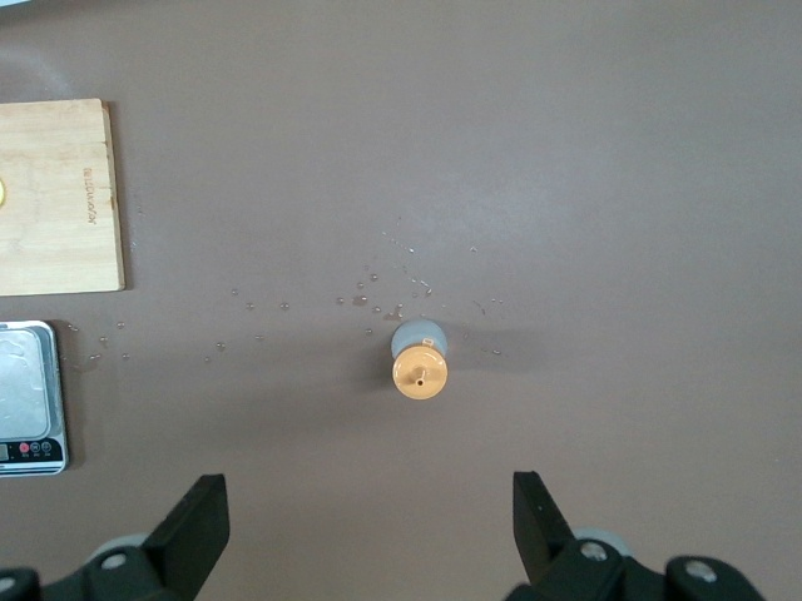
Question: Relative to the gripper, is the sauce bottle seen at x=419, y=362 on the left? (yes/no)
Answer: No.

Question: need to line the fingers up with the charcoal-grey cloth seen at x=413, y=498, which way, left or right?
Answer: Not in frame.

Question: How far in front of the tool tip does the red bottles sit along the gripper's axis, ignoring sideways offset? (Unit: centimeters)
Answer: Not in frame.

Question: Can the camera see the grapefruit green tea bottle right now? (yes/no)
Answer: No.

